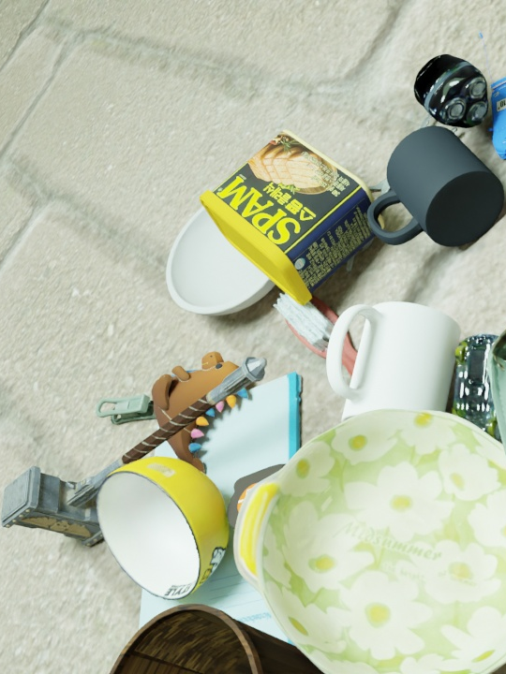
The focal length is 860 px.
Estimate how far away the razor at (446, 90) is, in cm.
75.9
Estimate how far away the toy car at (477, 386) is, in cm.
62.8
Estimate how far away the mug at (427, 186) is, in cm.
71.4
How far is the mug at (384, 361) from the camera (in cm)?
64.1
